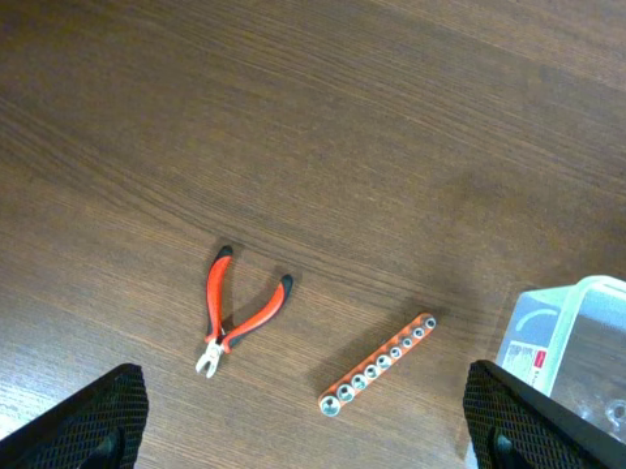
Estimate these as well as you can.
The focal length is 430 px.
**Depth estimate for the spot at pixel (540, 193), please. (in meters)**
It's 0.390 m away.

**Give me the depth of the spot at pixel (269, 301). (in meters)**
0.371 m from the camera.

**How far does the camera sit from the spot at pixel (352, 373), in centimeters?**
36.1 cm.

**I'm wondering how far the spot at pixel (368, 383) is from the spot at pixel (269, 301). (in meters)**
0.111 m or so.

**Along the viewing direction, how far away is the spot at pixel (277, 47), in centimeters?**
It's roughly 40.6 cm from the lens.

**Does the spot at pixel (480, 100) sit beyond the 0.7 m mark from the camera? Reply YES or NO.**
NO

